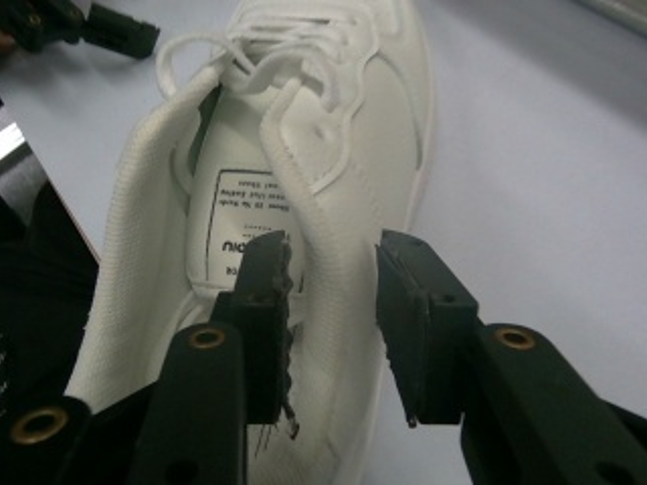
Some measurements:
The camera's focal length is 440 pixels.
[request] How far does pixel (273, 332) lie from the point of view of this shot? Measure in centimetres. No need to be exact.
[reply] Roughly 8 centimetres from the viewpoint.
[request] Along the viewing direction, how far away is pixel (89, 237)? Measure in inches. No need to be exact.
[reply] 9 inches, roughly.
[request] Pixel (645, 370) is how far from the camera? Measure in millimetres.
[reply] Estimated at 175 millimetres.
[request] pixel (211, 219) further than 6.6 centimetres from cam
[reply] yes
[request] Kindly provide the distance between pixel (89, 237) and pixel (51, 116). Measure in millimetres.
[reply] Roughly 96 millimetres in a straight line.
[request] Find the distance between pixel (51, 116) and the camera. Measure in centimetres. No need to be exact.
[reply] The depth is 26 centimetres.
